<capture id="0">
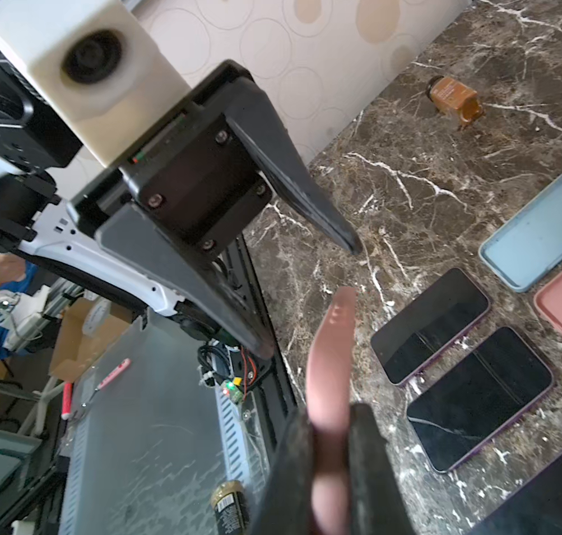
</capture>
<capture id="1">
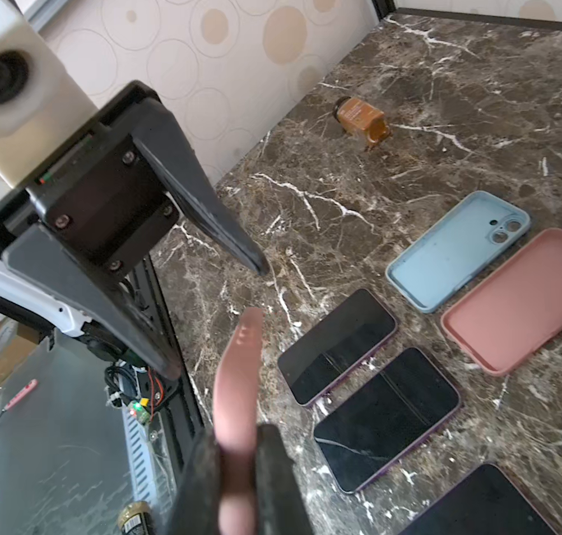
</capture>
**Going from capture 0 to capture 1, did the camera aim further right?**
yes

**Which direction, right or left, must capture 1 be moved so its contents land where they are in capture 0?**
right

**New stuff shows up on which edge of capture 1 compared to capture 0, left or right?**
right

